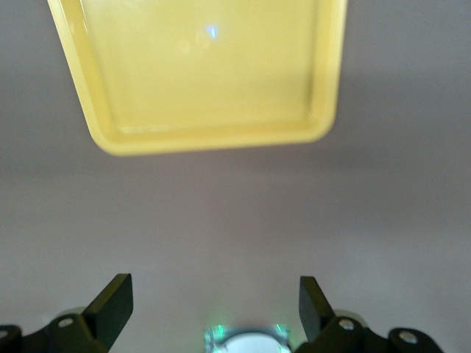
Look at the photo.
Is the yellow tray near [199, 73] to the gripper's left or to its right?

Left

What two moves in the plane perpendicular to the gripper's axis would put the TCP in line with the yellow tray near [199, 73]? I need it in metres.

Left by 0.038 metres, up by 0.173 metres

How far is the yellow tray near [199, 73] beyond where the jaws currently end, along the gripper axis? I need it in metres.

Approximately 0.236 metres

